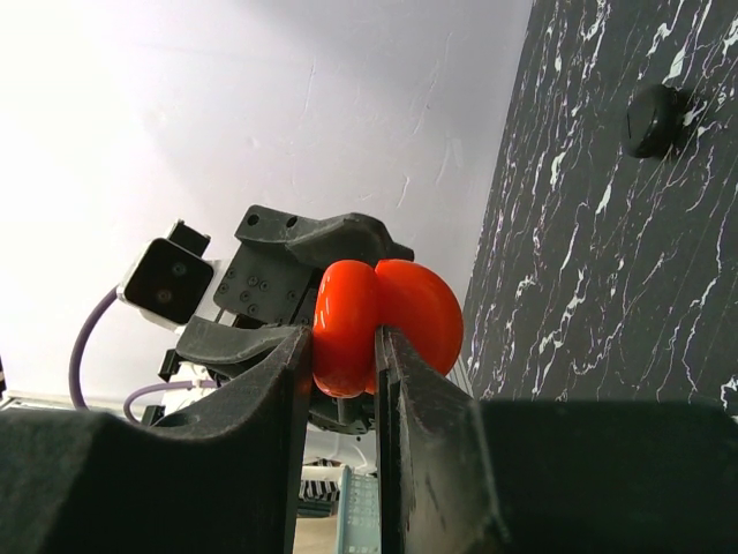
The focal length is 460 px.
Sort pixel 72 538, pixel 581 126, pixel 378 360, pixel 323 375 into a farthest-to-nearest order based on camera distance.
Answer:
1. pixel 581 126
2. pixel 323 375
3. pixel 378 360
4. pixel 72 538

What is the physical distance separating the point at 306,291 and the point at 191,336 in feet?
0.209

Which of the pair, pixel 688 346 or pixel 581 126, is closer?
pixel 688 346

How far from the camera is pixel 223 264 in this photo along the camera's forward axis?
11.09 inches

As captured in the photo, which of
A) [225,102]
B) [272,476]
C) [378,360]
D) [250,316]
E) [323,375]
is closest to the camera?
[272,476]

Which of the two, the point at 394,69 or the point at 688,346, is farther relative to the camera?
the point at 394,69

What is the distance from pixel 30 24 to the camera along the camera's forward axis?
0.714 metres

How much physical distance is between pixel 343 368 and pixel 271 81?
70.9 cm

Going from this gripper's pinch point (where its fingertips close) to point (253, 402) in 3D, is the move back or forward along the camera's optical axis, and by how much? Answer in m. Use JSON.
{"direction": "back", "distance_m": 0.068}

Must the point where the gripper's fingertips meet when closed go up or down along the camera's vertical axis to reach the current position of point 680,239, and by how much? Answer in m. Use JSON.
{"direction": "up", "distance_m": 0.043}

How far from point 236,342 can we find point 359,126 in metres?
0.614

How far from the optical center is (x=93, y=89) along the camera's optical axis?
0.746 m

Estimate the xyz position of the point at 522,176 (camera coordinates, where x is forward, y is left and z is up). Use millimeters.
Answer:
(606, -205, 141)

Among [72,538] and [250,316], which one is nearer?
[72,538]

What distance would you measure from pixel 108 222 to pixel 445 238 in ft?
2.030

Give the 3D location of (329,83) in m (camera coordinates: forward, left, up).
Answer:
(0.735, 0.066, 0.321)

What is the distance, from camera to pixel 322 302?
0.144m

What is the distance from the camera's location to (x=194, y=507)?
50 millimetres

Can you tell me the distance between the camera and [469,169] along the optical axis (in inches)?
30.54

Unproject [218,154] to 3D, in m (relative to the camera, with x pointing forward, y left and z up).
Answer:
(0.780, 0.261, 0.219)

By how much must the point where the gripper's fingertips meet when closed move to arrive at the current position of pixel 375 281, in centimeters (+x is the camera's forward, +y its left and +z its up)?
(0.0, -1.0, 1.7)

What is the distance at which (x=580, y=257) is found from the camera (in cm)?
41.6

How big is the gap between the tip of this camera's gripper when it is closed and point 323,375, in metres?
0.016

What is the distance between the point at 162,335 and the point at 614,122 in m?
0.852

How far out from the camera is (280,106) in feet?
2.459

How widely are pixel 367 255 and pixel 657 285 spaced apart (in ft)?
0.739

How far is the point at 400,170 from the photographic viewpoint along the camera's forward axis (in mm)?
781
